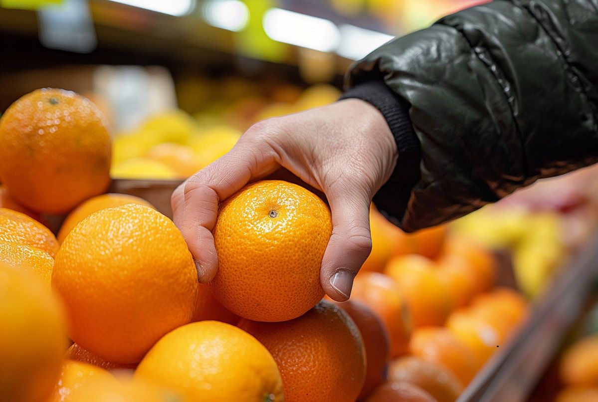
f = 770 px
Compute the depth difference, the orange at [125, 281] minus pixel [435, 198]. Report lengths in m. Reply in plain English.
Close to -0.168 metres.
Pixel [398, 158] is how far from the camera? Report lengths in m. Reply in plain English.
Close to 0.521 metres.
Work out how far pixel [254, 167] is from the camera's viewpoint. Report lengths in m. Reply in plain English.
About 0.440 metres.
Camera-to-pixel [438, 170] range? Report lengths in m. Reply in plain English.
Approximately 0.527 metres.
